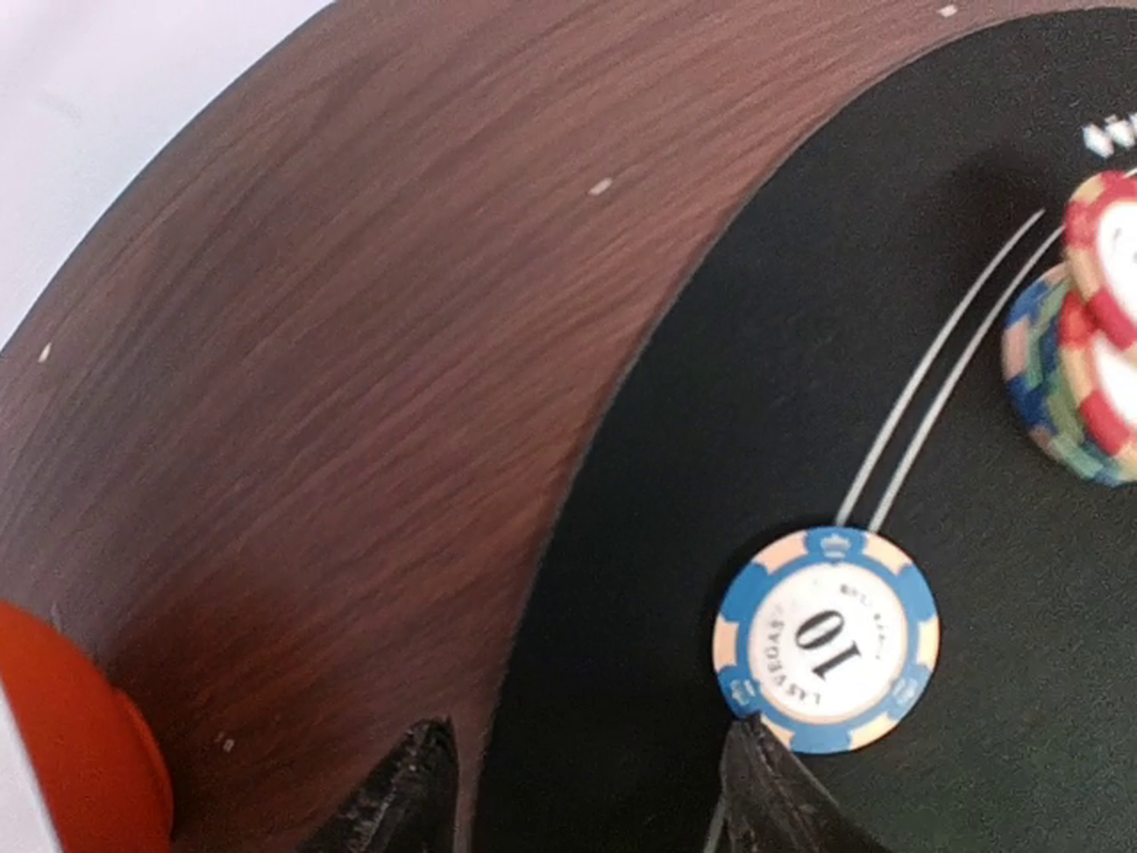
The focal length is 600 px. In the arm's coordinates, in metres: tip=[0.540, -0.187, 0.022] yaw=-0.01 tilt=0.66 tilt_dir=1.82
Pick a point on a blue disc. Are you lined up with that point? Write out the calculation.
Blue disc: pixel (826, 626)
Where the gripper would land if it went straight down: (598, 738)
Offset right in the image ≈ 0.040 m
Offset up in the image ≈ 0.020 m
Image right, in the arm's axes = (cos(yaw), sin(yaw)) = (cos(-0.01), sin(-0.01)) = (1.000, -0.010)
Image up, in the arm's axes = (-sin(yaw), cos(yaw)) = (0.010, 1.000)
Move = offset right × image right + offset up × image up = 0.040 × (1.000, -0.010) + 0.020 × (0.010, 1.000) = (0.040, 0.020) m
Goal = tip + move = (0.540, -0.187) + (0.040, 0.020) = (0.580, -0.167) m
Distance to move = √(0.040² + 0.020²) = 0.045 m
Lined up (within 0.02 m)? 0.045 ≥ 0.02, so no
